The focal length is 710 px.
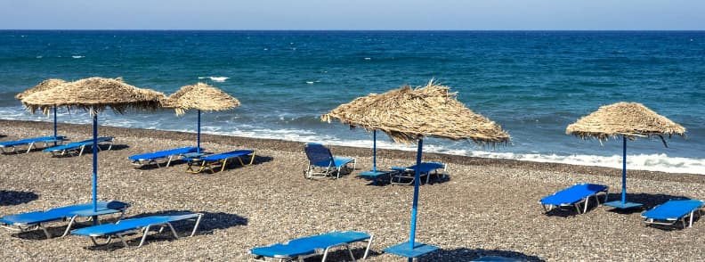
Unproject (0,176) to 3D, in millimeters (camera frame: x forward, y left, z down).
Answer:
(12633, 6234, 812)

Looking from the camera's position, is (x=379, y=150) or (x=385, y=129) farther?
(x=379, y=150)

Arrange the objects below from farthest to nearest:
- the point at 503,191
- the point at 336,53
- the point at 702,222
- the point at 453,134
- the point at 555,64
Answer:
the point at 336,53 → the point at 555,64 → the point at 503,191 → the point at 702,222 → the point at 453,134

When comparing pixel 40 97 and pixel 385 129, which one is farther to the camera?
pixel 40 97

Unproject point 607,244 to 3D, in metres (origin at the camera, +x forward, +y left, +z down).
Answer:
(8.88, -3.18, 1.41)

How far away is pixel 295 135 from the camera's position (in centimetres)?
2097

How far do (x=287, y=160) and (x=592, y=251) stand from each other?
301 inches

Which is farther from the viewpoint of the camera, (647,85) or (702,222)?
(647,85)

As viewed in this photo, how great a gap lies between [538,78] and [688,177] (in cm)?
2505

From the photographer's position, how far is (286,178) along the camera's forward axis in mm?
13023

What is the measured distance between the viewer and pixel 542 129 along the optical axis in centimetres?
2172

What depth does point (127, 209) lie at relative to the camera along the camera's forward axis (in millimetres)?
10312

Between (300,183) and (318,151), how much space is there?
0.89 m

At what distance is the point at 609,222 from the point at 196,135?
12.1 meters

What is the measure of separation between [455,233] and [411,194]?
8.63ft

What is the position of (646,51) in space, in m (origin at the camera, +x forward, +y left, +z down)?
(67.06, -27.66, -7.49)

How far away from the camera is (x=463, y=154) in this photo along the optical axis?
669 inches

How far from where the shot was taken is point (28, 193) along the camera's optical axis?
11156 millimetres

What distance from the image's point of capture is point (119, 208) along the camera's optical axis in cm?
948

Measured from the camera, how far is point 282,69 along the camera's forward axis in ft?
152

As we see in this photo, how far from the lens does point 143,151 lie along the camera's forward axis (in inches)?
625

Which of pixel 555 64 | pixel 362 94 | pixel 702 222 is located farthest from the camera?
pixel 555 64

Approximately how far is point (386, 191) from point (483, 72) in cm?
3237
